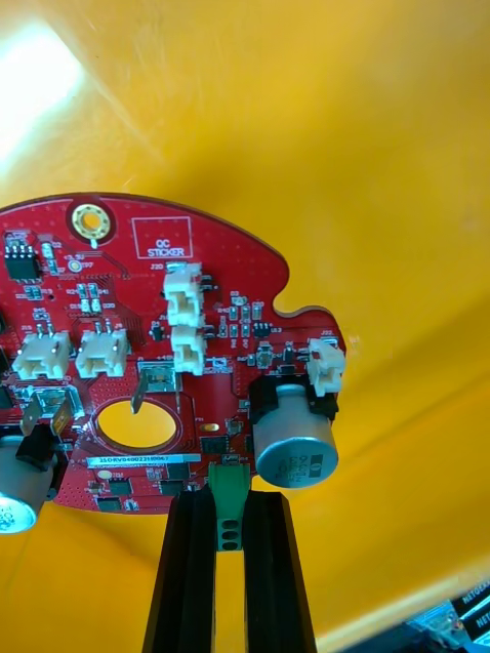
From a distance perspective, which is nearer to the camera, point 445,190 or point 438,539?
point 445,190

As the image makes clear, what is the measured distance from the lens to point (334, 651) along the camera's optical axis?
0.570 ft

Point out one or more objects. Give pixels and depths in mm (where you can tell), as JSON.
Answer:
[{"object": "round red circuit board", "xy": [153, 347], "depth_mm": 94}, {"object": "green connector", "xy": [230, 487]}]

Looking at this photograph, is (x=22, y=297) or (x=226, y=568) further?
(x=226, y=568)

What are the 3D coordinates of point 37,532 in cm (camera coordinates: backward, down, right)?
(-18.7, 9.7, -9.7)

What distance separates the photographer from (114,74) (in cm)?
11.7

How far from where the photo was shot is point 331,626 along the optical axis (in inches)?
6.79

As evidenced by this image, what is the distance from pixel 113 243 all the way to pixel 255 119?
75mm

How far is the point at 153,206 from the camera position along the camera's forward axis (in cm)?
7.6

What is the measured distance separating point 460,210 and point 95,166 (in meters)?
0.131

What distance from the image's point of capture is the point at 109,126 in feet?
0.405

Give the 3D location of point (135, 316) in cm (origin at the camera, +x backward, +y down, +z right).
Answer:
(-8.9, -0.2, -2.4)

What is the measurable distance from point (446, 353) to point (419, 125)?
97mm

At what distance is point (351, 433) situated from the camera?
19.7cm

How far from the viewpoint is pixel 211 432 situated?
0.109 meters

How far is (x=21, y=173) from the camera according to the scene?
0.127 meters

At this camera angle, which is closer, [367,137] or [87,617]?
[367,137]

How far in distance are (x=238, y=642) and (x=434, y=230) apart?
0.663 ft
